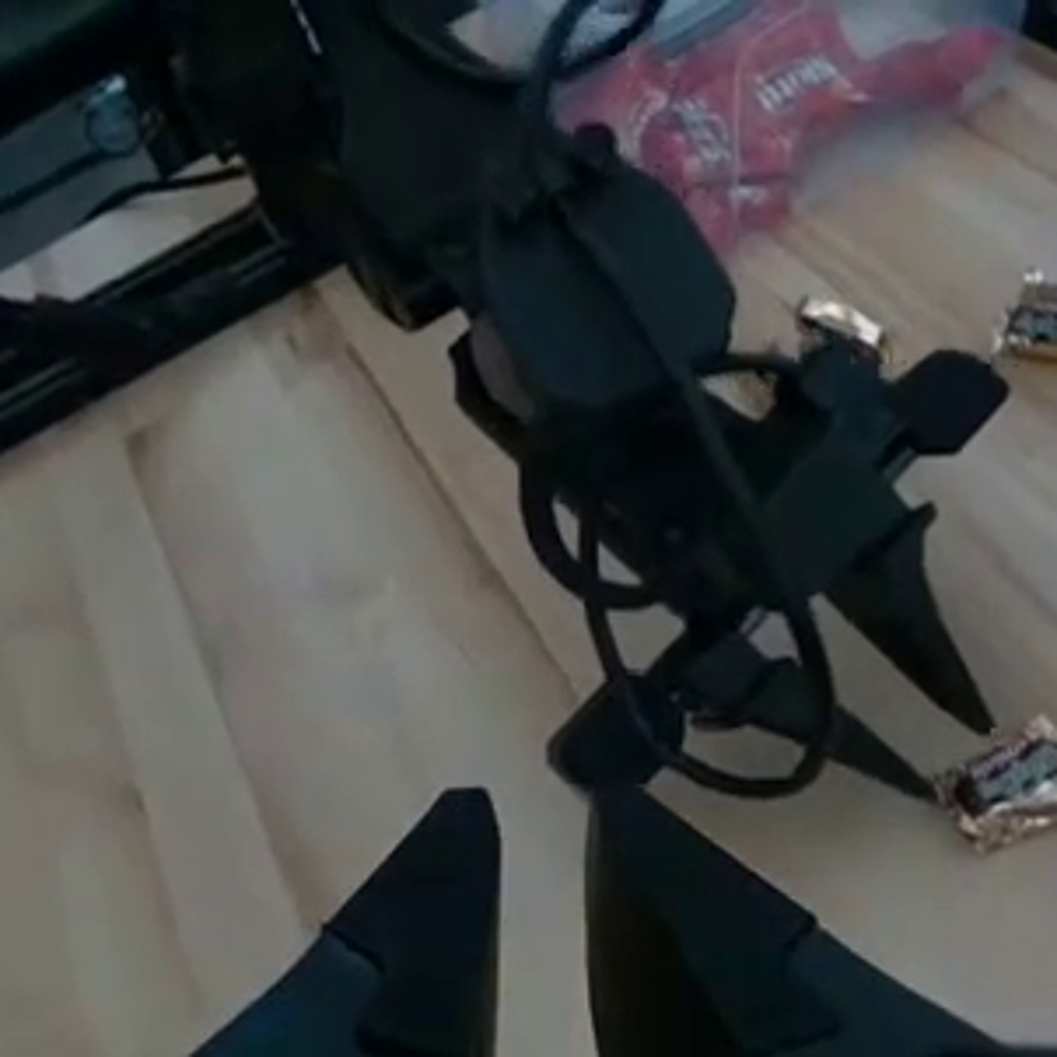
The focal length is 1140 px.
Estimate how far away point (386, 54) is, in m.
0.342
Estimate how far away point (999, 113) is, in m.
0.566
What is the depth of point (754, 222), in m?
0.569
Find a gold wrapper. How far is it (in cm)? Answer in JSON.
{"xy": [1020, 789], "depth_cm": 37.4}
